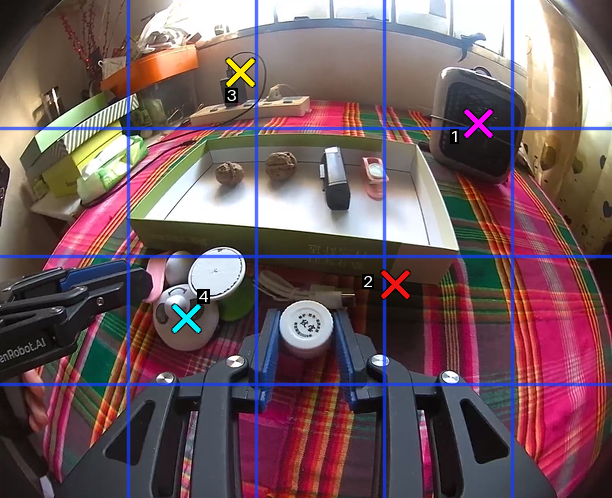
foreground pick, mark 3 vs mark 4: Mark 4.
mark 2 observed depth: 6in.
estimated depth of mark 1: 7in.
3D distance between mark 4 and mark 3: 25in.
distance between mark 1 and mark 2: 9in.
